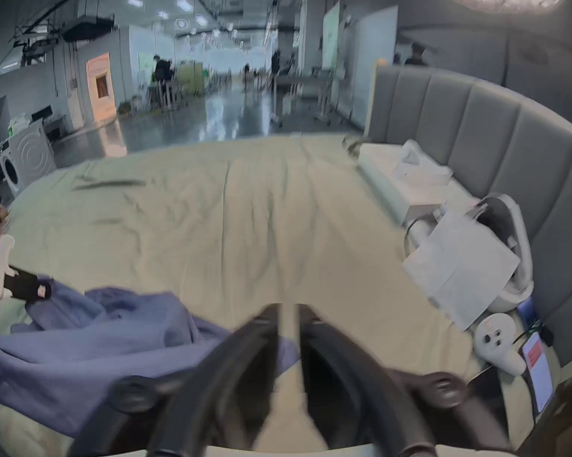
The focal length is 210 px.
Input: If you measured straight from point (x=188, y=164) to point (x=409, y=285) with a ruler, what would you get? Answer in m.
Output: 0.7 m
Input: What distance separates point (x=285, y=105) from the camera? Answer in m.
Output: 3.1 m
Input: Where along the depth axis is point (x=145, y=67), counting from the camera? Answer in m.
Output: 4.1 m
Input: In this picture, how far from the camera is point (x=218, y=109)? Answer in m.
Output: 3.7 m
